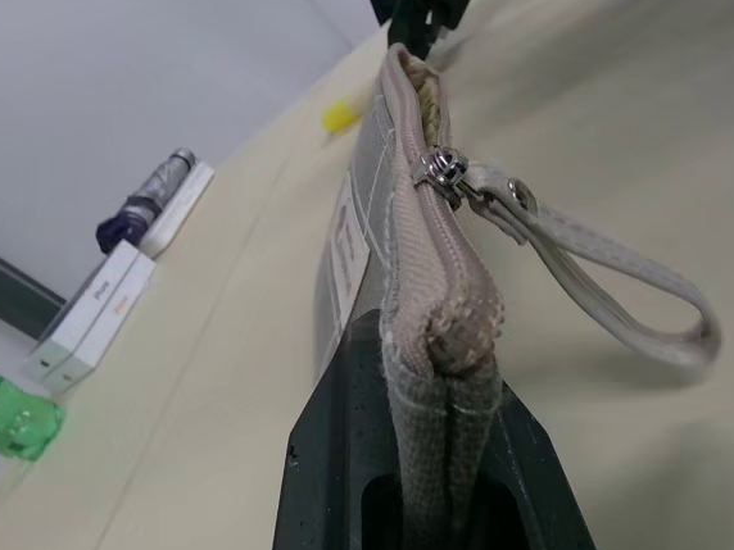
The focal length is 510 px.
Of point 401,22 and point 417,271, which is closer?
point 417,271

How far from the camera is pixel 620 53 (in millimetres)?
220

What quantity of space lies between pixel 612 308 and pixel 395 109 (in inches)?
2.56

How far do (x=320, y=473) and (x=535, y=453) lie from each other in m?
0.027

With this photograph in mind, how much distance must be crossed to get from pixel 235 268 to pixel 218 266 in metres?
0.043

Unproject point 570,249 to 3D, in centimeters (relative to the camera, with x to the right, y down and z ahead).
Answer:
(3.9, -0.5, 9.7)

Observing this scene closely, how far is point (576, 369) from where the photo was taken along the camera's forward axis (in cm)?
13.1

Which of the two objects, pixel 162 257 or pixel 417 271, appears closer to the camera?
pixel 417 271

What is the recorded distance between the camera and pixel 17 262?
83.6 centimetres

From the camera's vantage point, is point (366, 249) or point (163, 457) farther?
point (163, 457)

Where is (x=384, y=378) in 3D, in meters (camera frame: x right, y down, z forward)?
(0.002, 0.014, 0.070)

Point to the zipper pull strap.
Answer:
[607,280]

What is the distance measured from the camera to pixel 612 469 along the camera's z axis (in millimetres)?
110

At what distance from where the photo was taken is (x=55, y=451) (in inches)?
16.29

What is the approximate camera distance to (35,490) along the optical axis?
39.0cm

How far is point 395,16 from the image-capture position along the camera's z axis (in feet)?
1.154

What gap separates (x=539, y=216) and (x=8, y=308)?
0.946m

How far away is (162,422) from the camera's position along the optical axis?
30.5 centimetres
